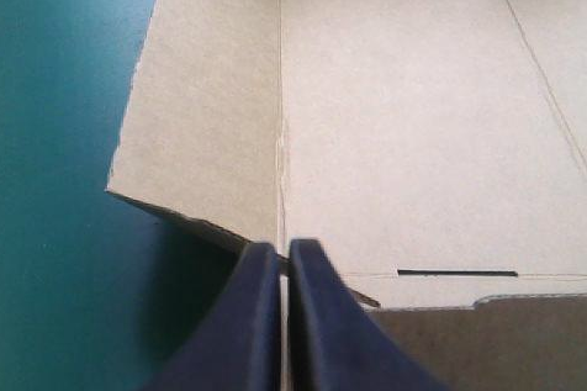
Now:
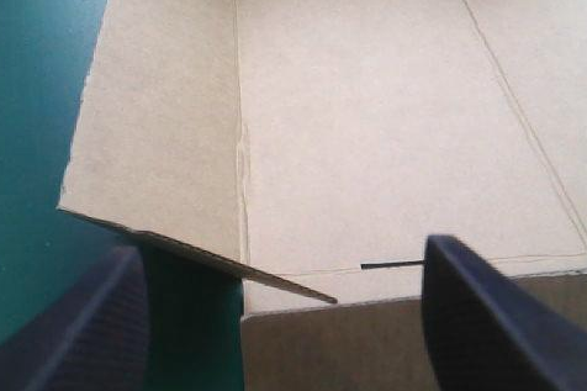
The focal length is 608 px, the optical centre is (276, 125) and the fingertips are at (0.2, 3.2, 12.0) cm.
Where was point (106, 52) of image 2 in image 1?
[156, 40]
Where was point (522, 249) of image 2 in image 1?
[563, 268]
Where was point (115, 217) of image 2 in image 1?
[162, 204]
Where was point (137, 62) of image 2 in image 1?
[185, 52]
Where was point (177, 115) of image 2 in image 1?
[221, 107]
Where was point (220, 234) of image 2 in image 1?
[258, 229]
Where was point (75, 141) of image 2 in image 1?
[125, 126]
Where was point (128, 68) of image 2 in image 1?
[176, 58]
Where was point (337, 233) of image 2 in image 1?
[375, 237]
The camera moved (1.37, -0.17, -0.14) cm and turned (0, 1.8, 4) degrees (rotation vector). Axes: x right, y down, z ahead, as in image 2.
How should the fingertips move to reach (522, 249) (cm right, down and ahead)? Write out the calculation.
In image 1: (563, 268)
Lens distortion: small
Corrected for the turn = (563, 268) rotated by (0, -1.8, -4) degrees = (549, 247)
Shift in x = 549 − 522 = 27 px
Pixels from centre = 549 − 276 = 273 px
Depth = (focal length × move right − pixels from centre × move ahead) ÷ shift = (608 × 1.37 − 273 × (-0.14)) ÷ 27 = (832.96 − (-38.22)) ÷ 27 = 871.18 ÷ 27 = 32.3 cm
Right of the camera ≈ 12.9 cm
Down from the camera ≈ 6.6 cm
Offset = (right, down, depth) − fingertips = (12.9, 6.6, 32.3) − (0.2, 3.2, 12.0) = (12.7, 3.4, 20.3) cm
Between the fingers? no
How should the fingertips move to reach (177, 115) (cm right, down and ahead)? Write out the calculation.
In image 1: (221, 107)
Lens distortion: small
Corrected for the turn = (221, 107) rotated by (0, -1.8, -4) degrees = (201, 112)
Shift in x = 201 − 177 = 24 px
Pixels from centre = 201 − 276 = -75 px
Depth = (focal length × move right − pixels from centre × move ahead) ÷ shift = (608 × 1.37 − (-75) × (-0.14)) ÷ 24 = (832.96 − 10.5) ÷ 24 = 822.46 ÷ 24 = 34.3 cm
Right of the camera = (x − centre x) × depth ÷ focal length = (177 − 276) × 34.3 ÷ 608 = -5.6 cm
Down from the camera = (y − centre y) × depth ÷ focal length = (115 − 125) × 34.3 ÷ 608 = -0.6 cm
Offset = (right, down, depth) − fingertips = (-5.6, -0.6, 34.3) − (0.2, 3.2, 12.0) = (-5.8, -3.8, 22.3) cm
Between the fingers? no
